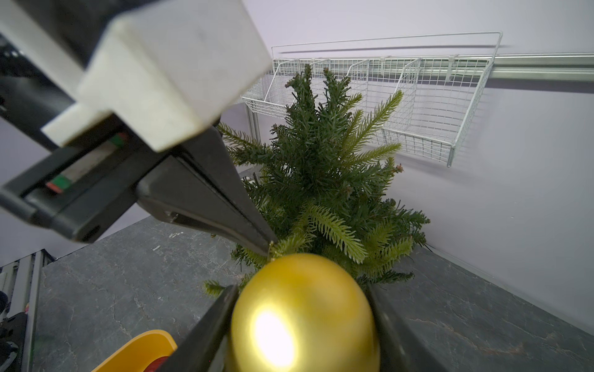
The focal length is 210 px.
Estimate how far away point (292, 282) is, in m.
0.075
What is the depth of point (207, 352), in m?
0.066
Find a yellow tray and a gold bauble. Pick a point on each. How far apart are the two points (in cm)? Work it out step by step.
Yellow tray: at (151, 345), depth ~ 34.1 cm
Gold bauble: at (304, 326), depth ~ 6.7 cm
Difference in the image plane ~ 32.0 cm
Depth difference = 34.1 - 6.7 = 27.4 cm
Distance = sqrt(difference in the image plane**2 + depth difference**2) = sqrt(32.0**2 + 27.4**2) = 42.1 cm
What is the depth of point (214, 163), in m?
0.100
